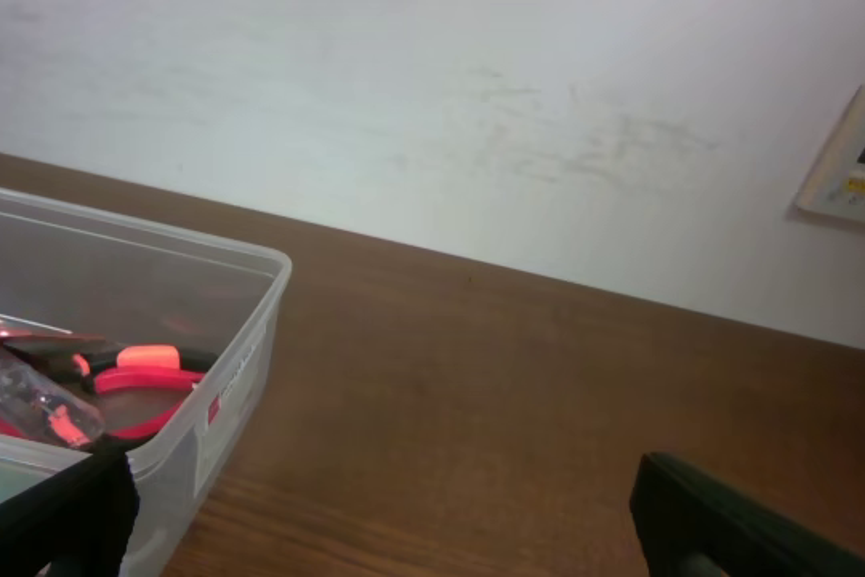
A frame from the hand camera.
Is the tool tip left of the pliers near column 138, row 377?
No
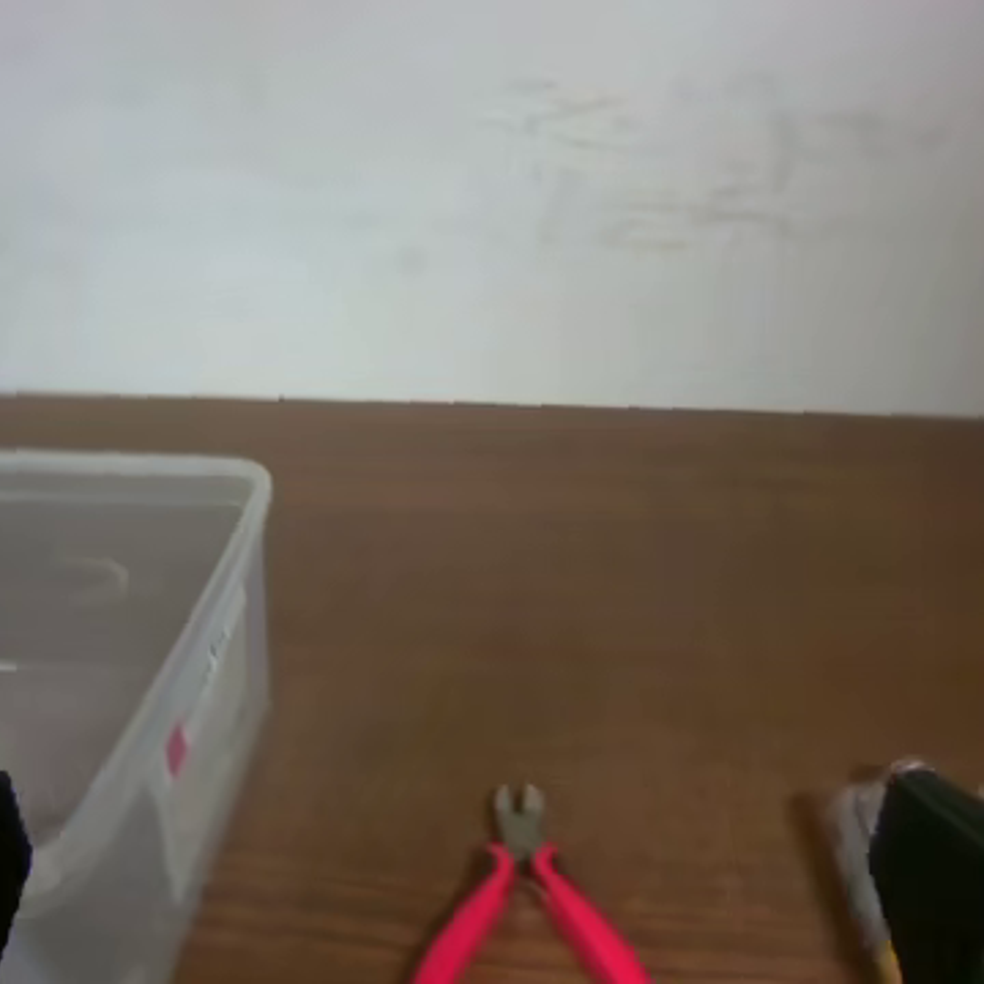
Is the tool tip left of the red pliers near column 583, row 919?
Yes
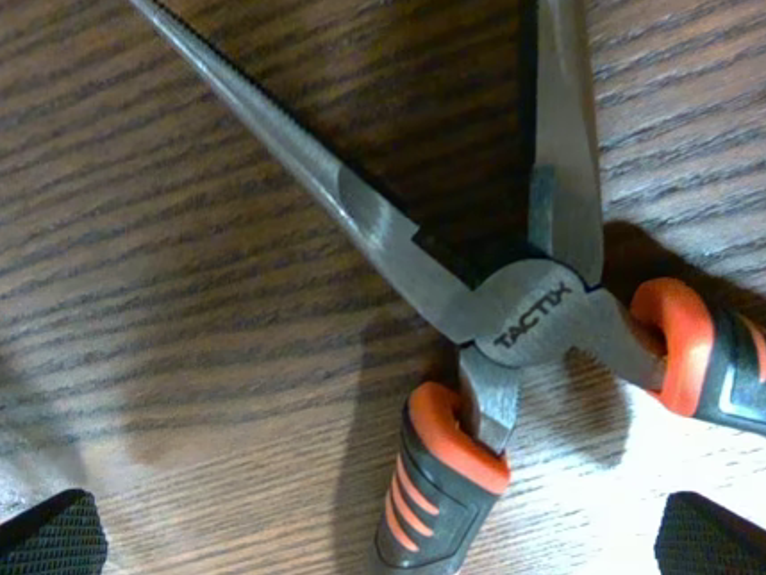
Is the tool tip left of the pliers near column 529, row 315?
Yes
